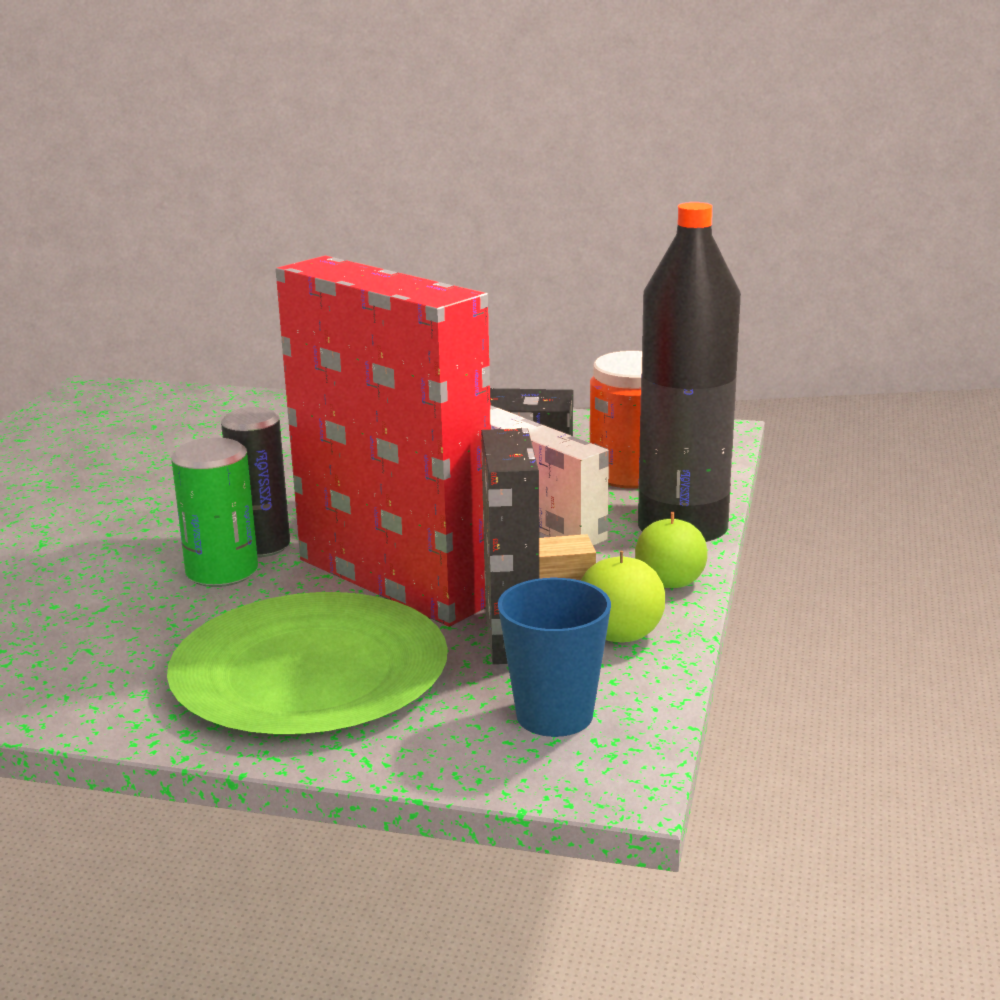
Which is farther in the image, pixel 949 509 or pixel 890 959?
pixel 949 509

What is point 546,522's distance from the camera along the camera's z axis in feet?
4.387

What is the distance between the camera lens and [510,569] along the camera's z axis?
3.572 ft

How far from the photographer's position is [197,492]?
121.5cm

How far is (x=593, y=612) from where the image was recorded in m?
1.039

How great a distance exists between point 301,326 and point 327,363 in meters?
0.041

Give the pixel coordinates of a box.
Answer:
(388, 430)

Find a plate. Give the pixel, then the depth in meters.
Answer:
(307,662), 1.124 meters

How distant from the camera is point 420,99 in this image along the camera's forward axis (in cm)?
346.3

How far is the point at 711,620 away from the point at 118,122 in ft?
8.879

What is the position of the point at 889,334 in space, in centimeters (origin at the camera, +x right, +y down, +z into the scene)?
(106.8, -45.4, 382.1)

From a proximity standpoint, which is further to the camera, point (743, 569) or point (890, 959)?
point (743, 569)

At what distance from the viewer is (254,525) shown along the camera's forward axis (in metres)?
1.293

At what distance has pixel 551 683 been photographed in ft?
3.283

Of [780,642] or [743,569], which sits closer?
[780,642]

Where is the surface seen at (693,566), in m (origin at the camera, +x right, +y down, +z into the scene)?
(0.168, 0.058, 1.210)

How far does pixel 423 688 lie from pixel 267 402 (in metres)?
0.729

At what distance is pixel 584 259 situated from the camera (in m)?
3.662

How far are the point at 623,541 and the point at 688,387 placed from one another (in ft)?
0.545
